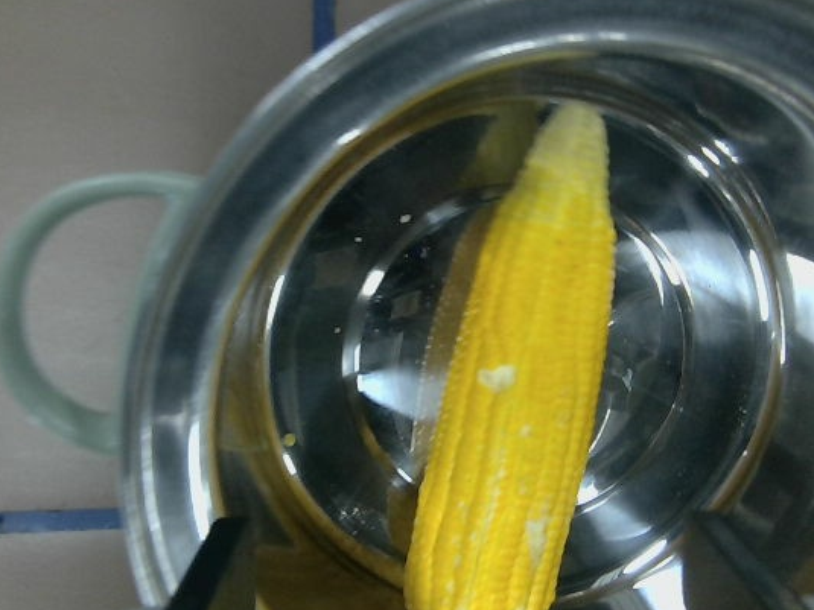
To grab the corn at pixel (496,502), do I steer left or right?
Right.
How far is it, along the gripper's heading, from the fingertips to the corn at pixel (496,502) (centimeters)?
Approx. 5.7 cm.
